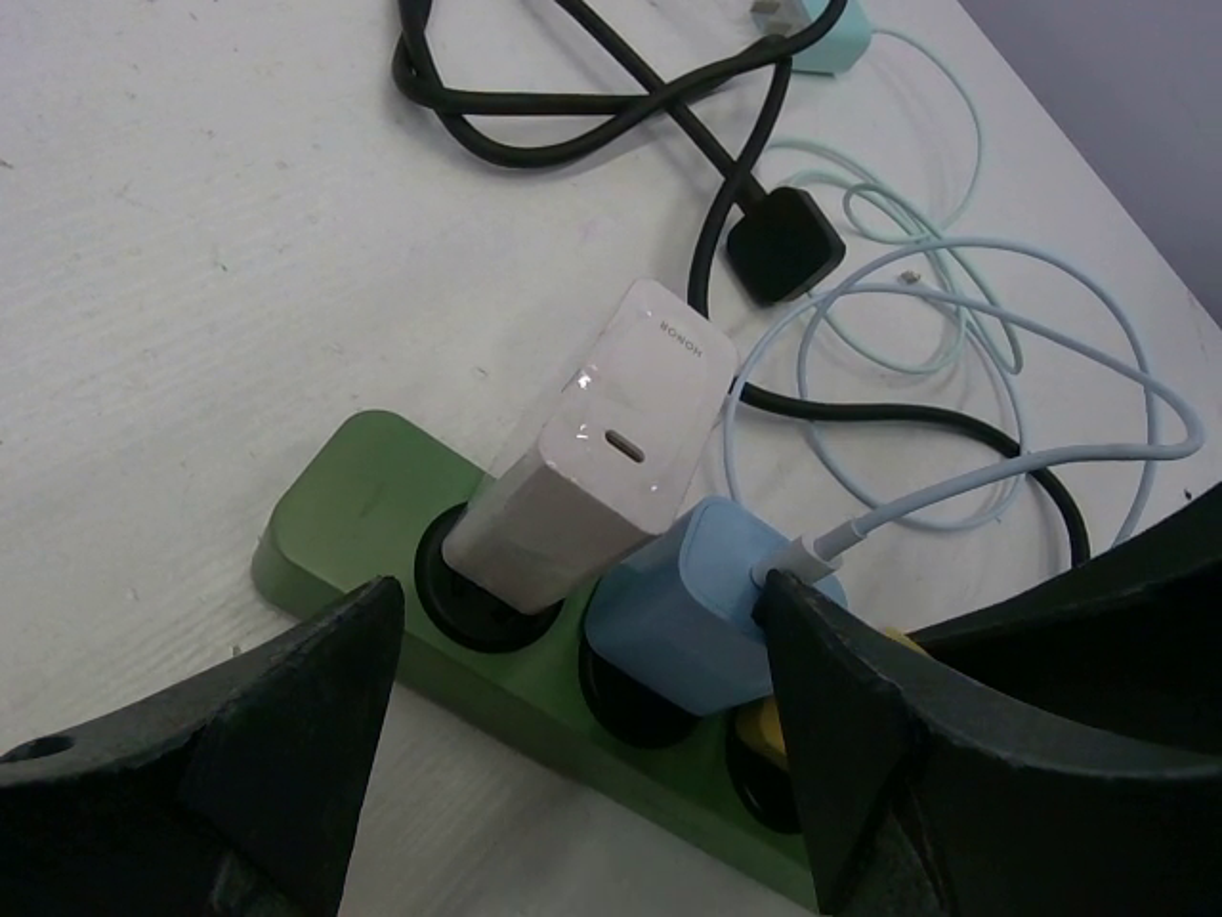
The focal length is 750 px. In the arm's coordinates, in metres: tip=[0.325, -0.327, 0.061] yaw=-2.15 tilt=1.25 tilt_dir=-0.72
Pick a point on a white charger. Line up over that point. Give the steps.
White charger: pixel (596, 488)
Spot straight below the gripper: (582, 587)
Gap right in the picture ≈ -0.007 m
Gap up in the picture ≈ 0.011 m
Picture right, in the arm's axes = (cos(yaw), sin(yaw)) = (cos(-2.15), sin(-2.15)) = (-0.547, -0.837)
Picture up, in the arm's axes = (-sin(yaw), cos(yaw)) = (0.837, -0.547)
Move = gap right * picture right + gap up * picture up = -0.007 * (-0.547, -0.837) + 0.011 * (0.837, -0.547) = (0.013, 0.000) m
New position = tip + move = (0.325, -0.327) + (0.013, 0.000) = (0.338, -0.327) m
Distance to move = sqrt(0.013^2 + 0.000^2) = 0.013 m
Lined up already (within 0.02 m)? 0.013 < 0.02, so yes
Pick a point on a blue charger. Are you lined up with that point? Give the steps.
Blue charger: pixel (669, 619)
Spot straight below the gripper: (582, 587)
Gap right in the picture ≈ 0.019 m
Gap up in the picture ≈ -0.005 m
Picture right, in the arm's axes = (cos(yaw), sin(yaw)) = (cos(-2.15), sin(-2.15)) = (-0.547, -0.837)
Picture up, in the arm's axes = (-sin(yaw), cos(yaw)) = (0.837, -0.547)
Move = gap right * picture right + gap up * picture up = 0.019 * (-0.547, -0.837) + (-0.005) * (0.837, -0.547) = (-0.015, -0.013) m
New position = tip + move = (0.325, -0.327) + (-0.015, -0.013) = (0.310, -0.340) m
Distance to move = sqrt((-0.015)^2 + (-0.013)^2) = 0.01985 m
Lined up (within 0.02 m)? 0.01985 < 0.02, so yes
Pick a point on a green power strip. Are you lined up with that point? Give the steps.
Green power strip: pixel (346, 526)
Spot straight below the gripper: (582, 587)
Gap right in the picture ≈ -0.044 m
Gap up in the picture ≈ 0.016 m
Picture right, in the arm's axes = (cos(yaw), sin(yaw)) = (cos(-2.15), sin(-2.15)) = (-0.547, -0.837)
Picture up, in the arm's axes = (-sin(yaw), cos(yaw)) = (0.837, -0.547)
Move = gap right * picture right + gap up * picture up = -0.044 * (-0.547, -0.837) + 0.016 * (0.837, -0.547) = (0.037, 0.028) m
New position = tip + move = (0.325, -0.327) + (0.037, 0.028) = (0.362, -0.299) m
Distance to move = sqrt(0.037^2 + 0.028^2) = 0.046 m
Lined up (within 0.02 m)? 0.046 >= 0.02, so no
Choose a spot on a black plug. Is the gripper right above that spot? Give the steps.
Black plug: pixel (783, 247)
Spot straight below the gripper: (582, 587)
Gap right in the picture ≈ 0.094 m
Gap up in the picture ≈ 0.144 m
Picture right, in the arm's axes = (cos(yaw), sin(yaw)) = (cos(-2.15), sin(-2.15)) = (-0.547, -0.837)
Picture up, in the arm's axes = (-sin(yaw), cos(yaw)) = (0.837, -0.547)
Move = gap right * picture right + gap up * picture up = 0.094 * (-0.547, -0.837) + 0.144 * (0.837, -0.547) = (0.069, -0.157) m
New position = tip + move = (0.325, -0.327) + (0.069, -0.157) = (0.394, -0.484) m
Distance to move = sqrt(0.069^2 + (-0.157)^2) = 0.171 m
Lined up (within 0.02 m)? 0.171 >= 0.02, so no
